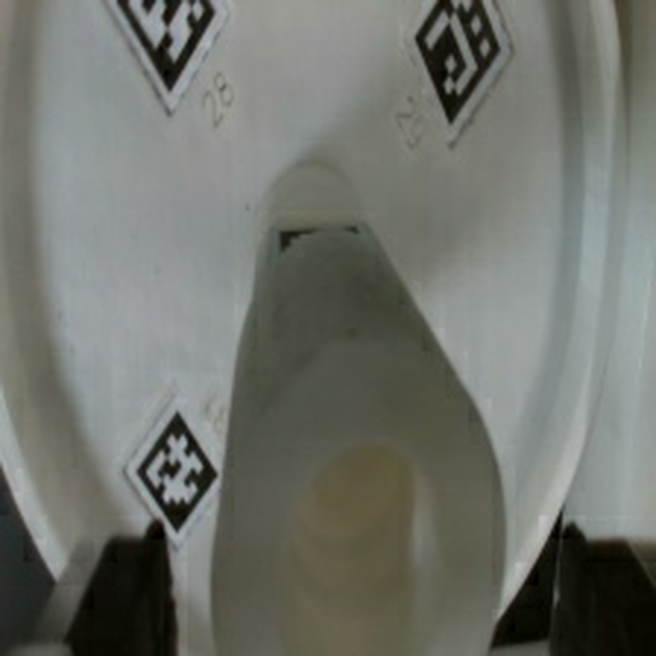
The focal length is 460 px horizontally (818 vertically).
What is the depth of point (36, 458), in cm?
15.2
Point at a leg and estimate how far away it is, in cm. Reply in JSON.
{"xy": [367, 440], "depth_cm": 6.4}
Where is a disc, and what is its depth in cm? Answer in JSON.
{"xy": [103, 265], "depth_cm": 15.1}
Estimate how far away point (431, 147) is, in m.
0.154
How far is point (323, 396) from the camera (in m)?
0.062
